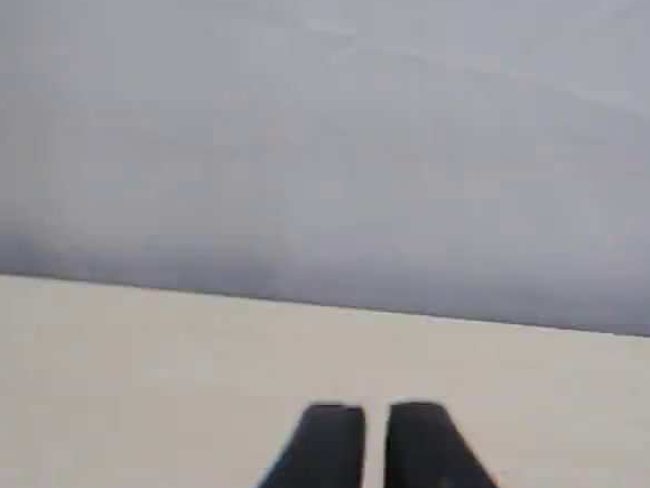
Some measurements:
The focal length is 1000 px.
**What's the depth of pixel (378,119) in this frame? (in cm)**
66.0 centimeters

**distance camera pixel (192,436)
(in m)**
0.546 meters

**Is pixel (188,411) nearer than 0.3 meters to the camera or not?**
no

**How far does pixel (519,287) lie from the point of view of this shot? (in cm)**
68.6 centimeters

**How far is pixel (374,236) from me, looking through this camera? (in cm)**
69.6 centimeters

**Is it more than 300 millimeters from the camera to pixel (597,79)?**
yes

